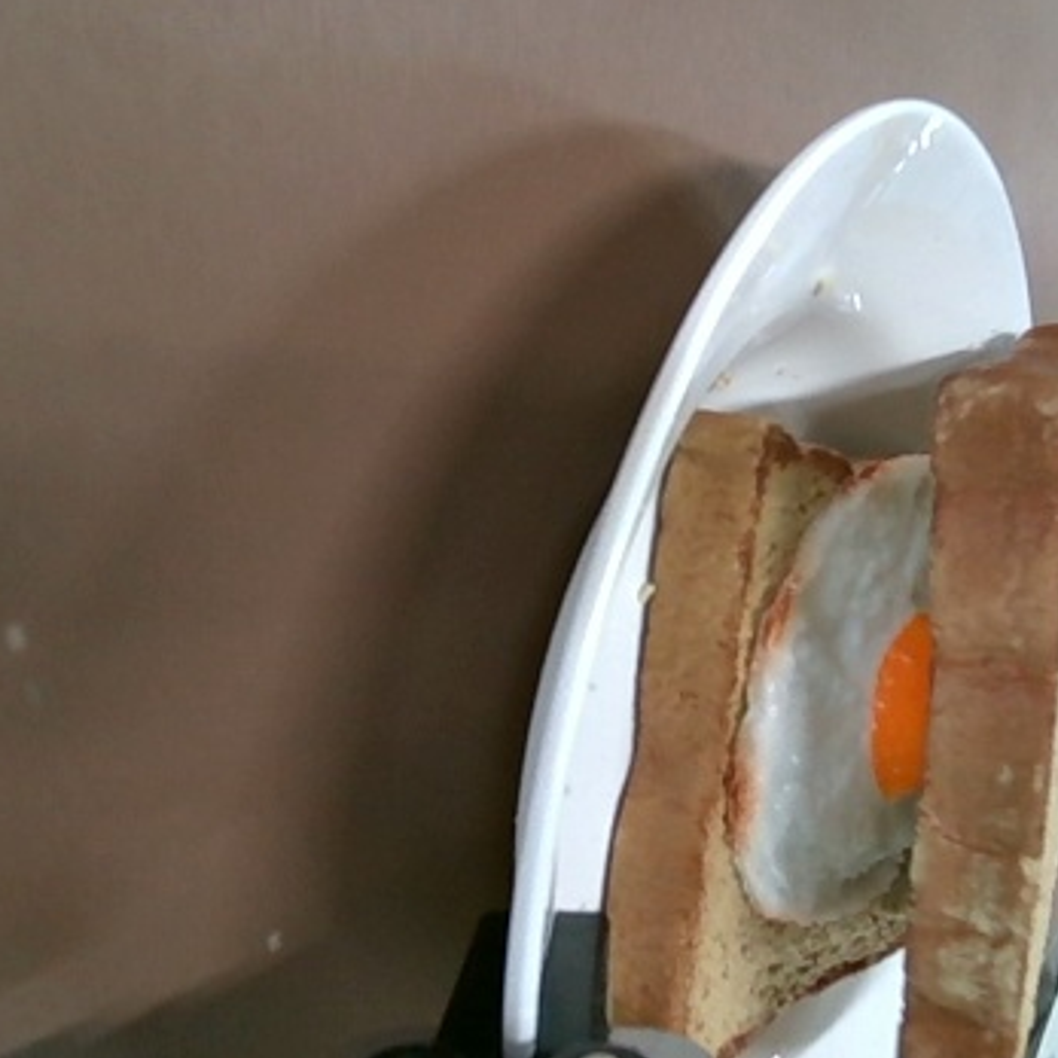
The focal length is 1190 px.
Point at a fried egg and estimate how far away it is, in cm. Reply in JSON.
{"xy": [846, 705], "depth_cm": 18.3}
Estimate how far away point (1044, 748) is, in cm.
15.4
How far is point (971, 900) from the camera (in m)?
0.161
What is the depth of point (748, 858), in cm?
17.9
